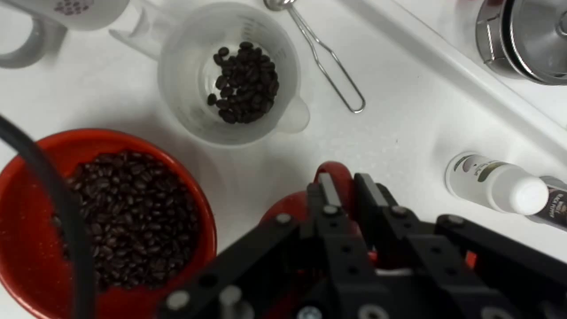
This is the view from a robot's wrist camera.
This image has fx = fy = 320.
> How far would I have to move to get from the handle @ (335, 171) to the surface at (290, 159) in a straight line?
11.6 cm
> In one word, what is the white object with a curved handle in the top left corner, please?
Mug
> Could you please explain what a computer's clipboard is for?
The clipboard temporarily stores copied or cut content so that it can be pasted elsewhere.
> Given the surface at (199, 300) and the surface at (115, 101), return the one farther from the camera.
The surface at (115, 101)
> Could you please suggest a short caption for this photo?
Robot gripper near coffee beans
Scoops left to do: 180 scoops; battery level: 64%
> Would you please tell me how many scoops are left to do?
There are 180 scoops left to do.
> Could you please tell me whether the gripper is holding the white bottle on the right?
No, the white bottle is off to the right, away from the gripper.
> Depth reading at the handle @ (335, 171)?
17.5 cm
